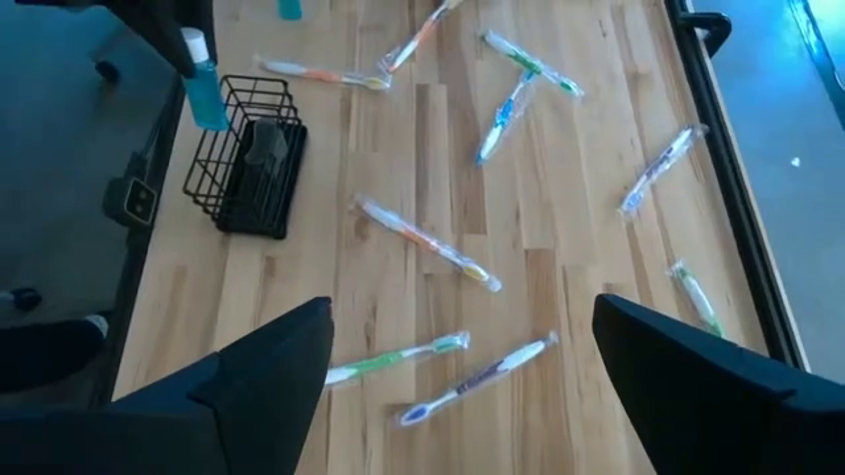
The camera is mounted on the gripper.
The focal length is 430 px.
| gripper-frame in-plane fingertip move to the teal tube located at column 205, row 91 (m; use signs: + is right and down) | -0.214, -0.044 |
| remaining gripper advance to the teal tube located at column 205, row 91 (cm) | 30.5 |
